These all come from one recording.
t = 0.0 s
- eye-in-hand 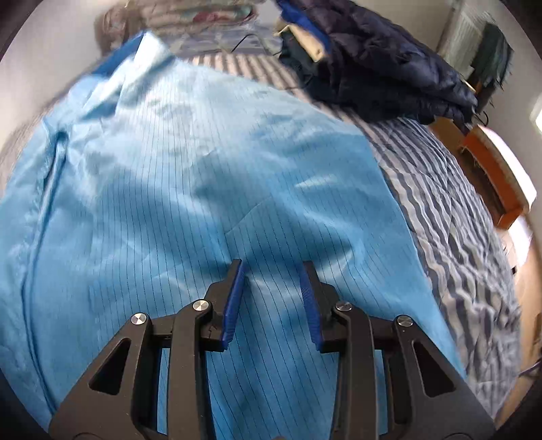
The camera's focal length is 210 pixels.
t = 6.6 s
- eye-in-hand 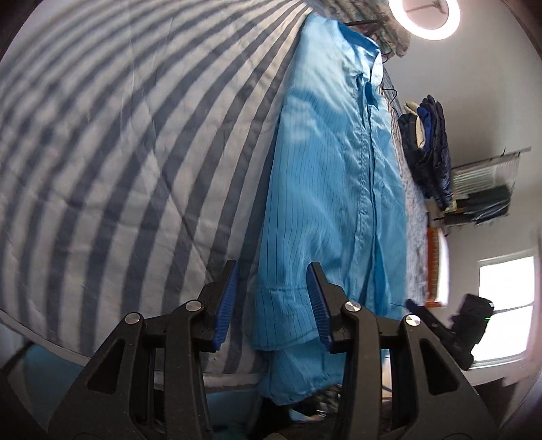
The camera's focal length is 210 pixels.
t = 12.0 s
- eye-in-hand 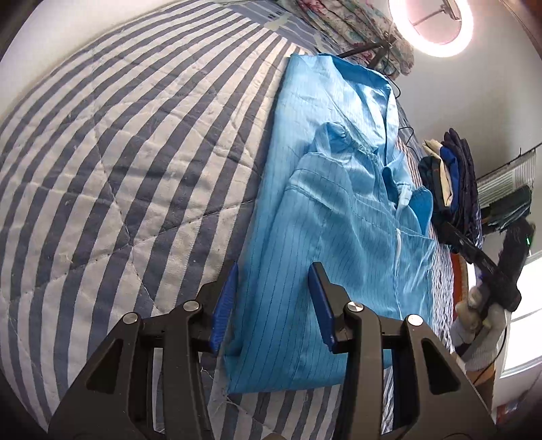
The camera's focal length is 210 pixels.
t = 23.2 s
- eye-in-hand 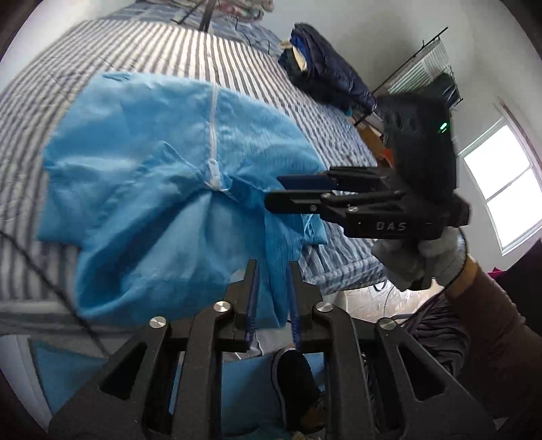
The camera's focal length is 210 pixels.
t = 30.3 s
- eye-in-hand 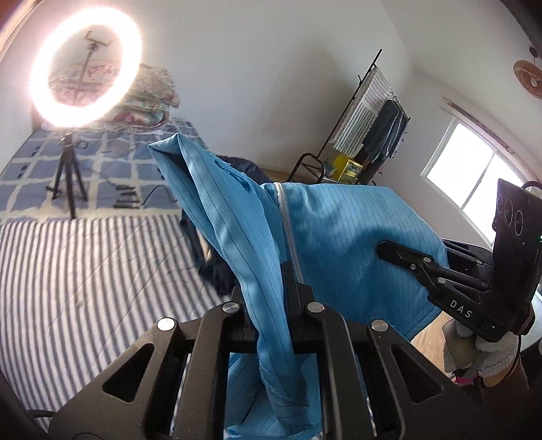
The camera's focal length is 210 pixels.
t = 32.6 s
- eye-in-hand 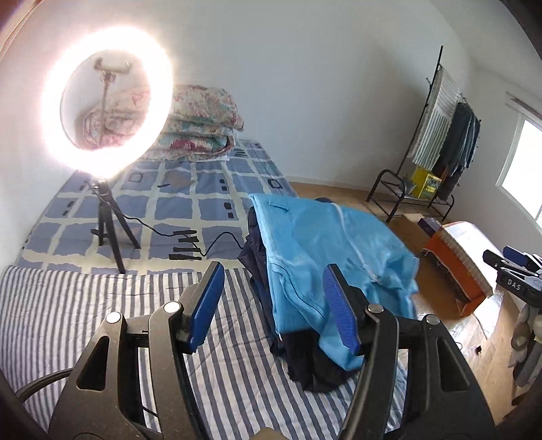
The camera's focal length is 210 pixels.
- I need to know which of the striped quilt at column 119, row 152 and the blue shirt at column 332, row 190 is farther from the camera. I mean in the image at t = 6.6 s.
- The blue shirt
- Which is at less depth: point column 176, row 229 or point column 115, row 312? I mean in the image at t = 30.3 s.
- Point column 115, row 312
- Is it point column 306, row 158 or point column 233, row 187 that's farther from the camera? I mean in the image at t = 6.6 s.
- Point column 306, row 158
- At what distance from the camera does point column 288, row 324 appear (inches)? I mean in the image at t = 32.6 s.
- 9.3 inches
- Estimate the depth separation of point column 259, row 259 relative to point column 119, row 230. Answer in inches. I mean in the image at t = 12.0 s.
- 1.2 inches
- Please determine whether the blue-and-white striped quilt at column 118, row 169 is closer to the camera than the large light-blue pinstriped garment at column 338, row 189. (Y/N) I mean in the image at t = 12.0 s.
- Y
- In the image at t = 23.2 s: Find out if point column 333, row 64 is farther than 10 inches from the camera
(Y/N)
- Y
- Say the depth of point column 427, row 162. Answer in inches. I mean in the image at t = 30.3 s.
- 99.8 inches
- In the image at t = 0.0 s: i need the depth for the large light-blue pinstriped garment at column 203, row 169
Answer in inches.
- 5.7 inches
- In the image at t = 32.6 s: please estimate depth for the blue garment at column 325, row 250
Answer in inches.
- 12.8 inches
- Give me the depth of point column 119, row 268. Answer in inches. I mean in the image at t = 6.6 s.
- 3.3 inches
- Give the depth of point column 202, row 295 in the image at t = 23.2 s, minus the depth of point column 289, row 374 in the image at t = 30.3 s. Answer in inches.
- 2.7 inches
